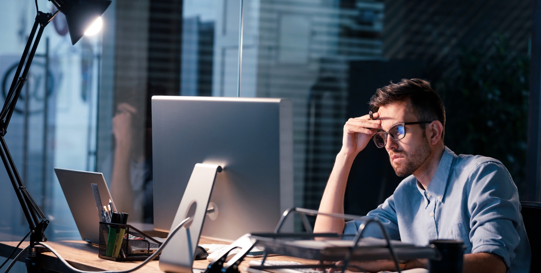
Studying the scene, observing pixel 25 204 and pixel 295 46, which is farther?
pixel 295 46

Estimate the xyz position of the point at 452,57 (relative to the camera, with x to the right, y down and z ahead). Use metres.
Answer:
(1.41, -0.61, 4.30)

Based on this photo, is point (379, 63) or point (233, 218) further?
point (379, 63)

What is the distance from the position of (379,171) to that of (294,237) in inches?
96.6

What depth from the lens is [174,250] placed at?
1451 millimetres

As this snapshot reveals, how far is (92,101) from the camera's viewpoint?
3.01m

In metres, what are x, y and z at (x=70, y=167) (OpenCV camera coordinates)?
(-1.05, 0.16, 2.93)

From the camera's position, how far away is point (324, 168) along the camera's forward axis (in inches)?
162

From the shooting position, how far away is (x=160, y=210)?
1592 millimetres

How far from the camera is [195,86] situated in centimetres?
346

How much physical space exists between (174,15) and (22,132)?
1121mm

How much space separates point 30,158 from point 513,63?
3.45 metres

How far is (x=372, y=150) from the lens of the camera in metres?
3.45

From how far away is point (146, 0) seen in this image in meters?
3.21

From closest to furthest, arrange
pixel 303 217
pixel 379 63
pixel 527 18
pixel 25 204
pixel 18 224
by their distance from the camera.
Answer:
1. pixel 303 217
2. pixel 25 204
3. pixel 18 224
4. pixel 379 63
5. pixel 527 18

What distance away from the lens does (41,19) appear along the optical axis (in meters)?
2.01

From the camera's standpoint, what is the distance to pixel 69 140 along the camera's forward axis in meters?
2.95

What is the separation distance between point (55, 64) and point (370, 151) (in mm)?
1886

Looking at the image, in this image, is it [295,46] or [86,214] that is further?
[295,46]

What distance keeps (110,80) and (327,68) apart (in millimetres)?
1686

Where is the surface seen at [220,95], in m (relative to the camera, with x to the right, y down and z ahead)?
(-0.32, -0.27, 3.57)

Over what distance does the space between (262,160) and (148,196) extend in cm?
192

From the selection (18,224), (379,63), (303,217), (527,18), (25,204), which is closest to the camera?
(303,217)
